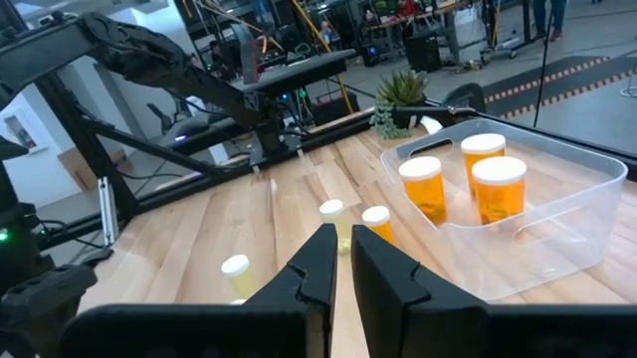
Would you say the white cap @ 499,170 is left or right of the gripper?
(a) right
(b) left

a

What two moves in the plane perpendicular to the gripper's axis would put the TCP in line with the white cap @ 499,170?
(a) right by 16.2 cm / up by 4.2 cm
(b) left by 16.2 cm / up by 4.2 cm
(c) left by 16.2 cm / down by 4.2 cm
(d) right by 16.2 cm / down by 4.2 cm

d

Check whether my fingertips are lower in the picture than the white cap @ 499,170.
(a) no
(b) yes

b

